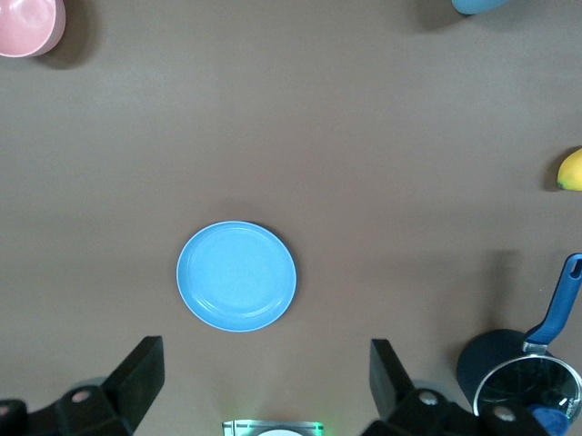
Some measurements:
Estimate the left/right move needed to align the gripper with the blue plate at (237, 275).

For the blue plate at (237, 275): 80 millimetres left.

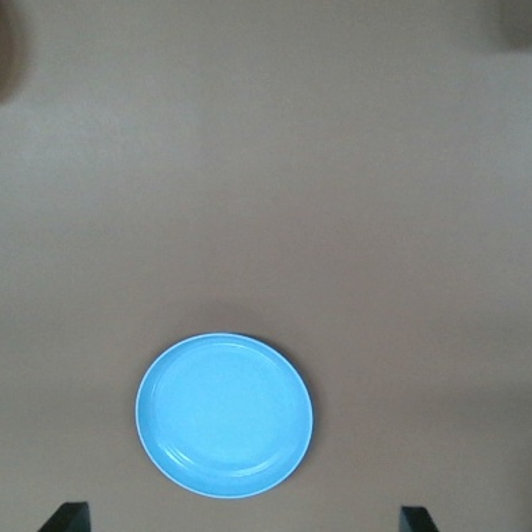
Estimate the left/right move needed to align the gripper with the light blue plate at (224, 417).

For the light blue plate at (224, 417): 54 millimetres left.

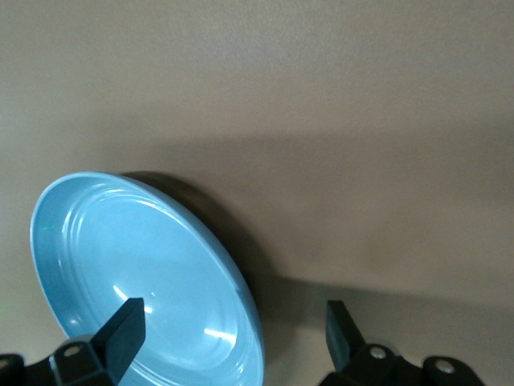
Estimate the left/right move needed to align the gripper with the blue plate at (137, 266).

For the blue plate at (137, 266): 77 millimetres left.

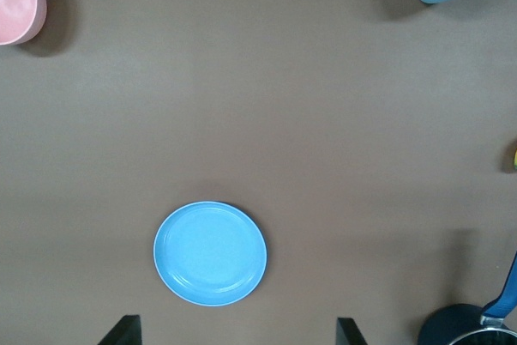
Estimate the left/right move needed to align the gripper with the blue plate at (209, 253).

For the blue plate at (209, 253): 83 millimetres left.

